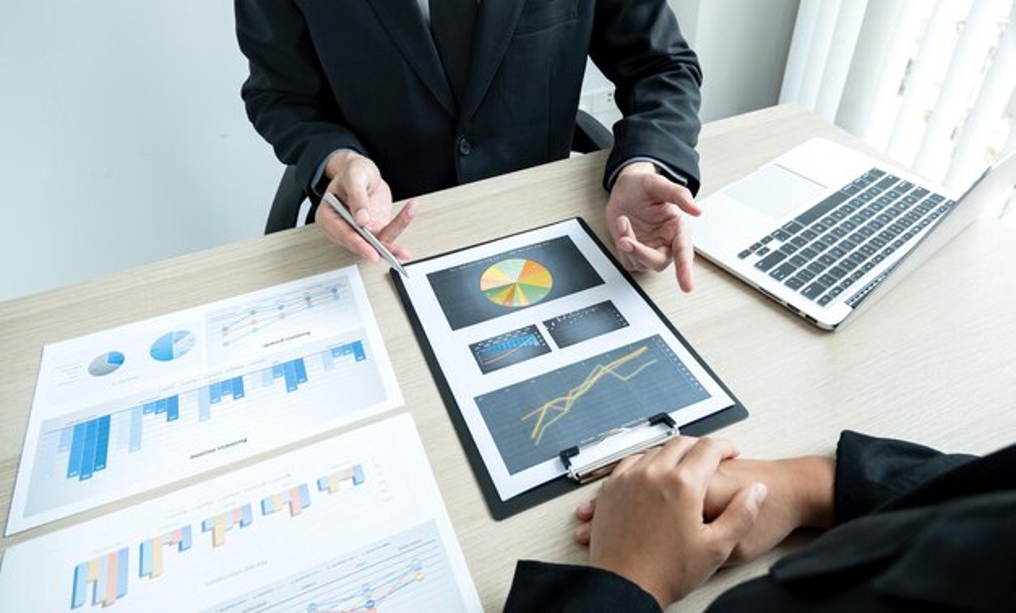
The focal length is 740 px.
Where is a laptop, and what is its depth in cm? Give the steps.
Position in the image: (835, 226)
Edges: (695, 248), (1007, 193)
Span in pixels = sqrt((1007 - 695)^2 + (248 - 193)^2) = 317 px
True span: about 29.5 cm
Depth = focal length * true span / span in pixels = 740 * 29.5 / 317 = 68.9 cm
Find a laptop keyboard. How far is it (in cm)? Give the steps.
Position in the image: (846, 235)
Edges: (763, 271), (937, 193)
Span in pixels = sqrt((937 - 763)^2 + (271 - 193)^2) = 191 px
True span: about 17.6 cm
Depth = focal length * true span / span in pixels = 740 * 17.6 / 191 = 68.2 cm
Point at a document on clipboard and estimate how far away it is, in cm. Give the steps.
Position in the image: (552, 360)
Edges: (393, 273), (705, 432)
Span in pixels = sqrt((705 - 393)^2 + (432 - 273)^2) = 350 px
True span: about 27.7 cm
Depth = focal length * true span / span in pixels = 740 * 27.7 / 350 = 58.6 cm
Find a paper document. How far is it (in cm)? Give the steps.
Position in the image: (198, 393)
Edges: (23, 458), (377, 328)
Span in pixels = sqrt((377 - 23)^2 + (458 - 328)^2) = 377 px
True span: about 29.7 cm
Depth = focal length * true span / span in pixels = 740 * 29.7 / 377 = 58.3 cm
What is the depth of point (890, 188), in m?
0.732
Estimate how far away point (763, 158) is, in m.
0.804
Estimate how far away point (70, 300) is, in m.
0.673
